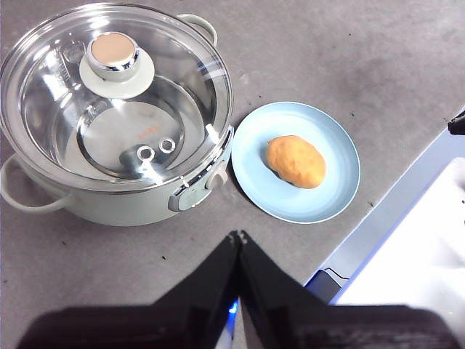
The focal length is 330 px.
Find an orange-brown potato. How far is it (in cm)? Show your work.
Position in the image: (296, 161)
Edges: (267, 145), (325, 176)
Span in the image = sqrt((325 - 267)^2 + (176 - 145)^2) = 66 px
Actual span ≈ 9.3 cm
Distance = focal length * actual span / span in the image = 330 * 9.3 / 66 = 46.5 cm
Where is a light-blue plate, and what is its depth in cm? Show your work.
Position in the image: (341, 193)
Edges: (232, 162), (359, 162)
Span in the image = 359 - 232 = 127 px
Actual span ≈ 19.7 cm
Distance = focal length * actual span / span in the image = 330 * 19.7 / 127 = 51.2 cm
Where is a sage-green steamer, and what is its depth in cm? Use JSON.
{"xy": [108, 207], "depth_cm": 34.1}
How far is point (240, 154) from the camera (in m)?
0.495
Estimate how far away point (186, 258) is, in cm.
43.4
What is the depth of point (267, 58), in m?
0.589
